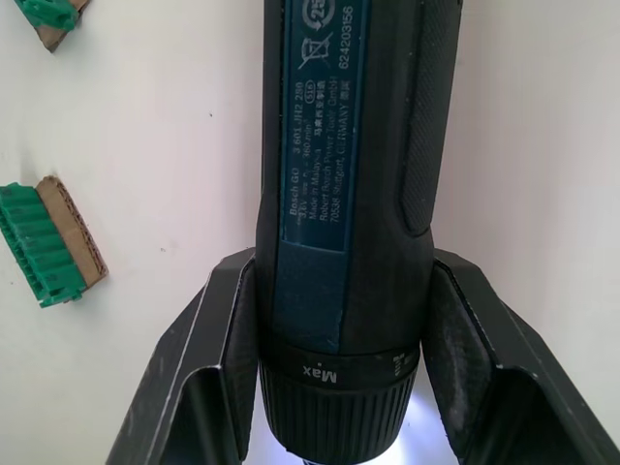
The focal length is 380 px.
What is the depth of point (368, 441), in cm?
8.4
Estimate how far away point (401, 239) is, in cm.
7.0
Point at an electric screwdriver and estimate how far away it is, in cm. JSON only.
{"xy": [360, 70], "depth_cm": 6.2}
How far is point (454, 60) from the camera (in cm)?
7.0
